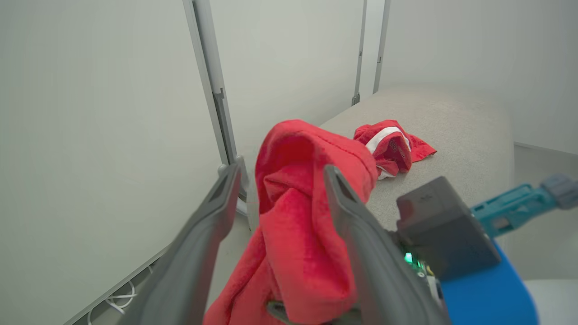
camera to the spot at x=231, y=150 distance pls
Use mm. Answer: about 822 mm
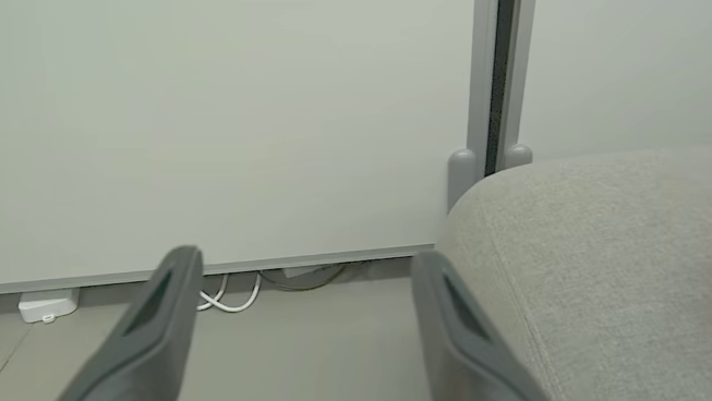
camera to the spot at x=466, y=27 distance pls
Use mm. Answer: about 711 mm
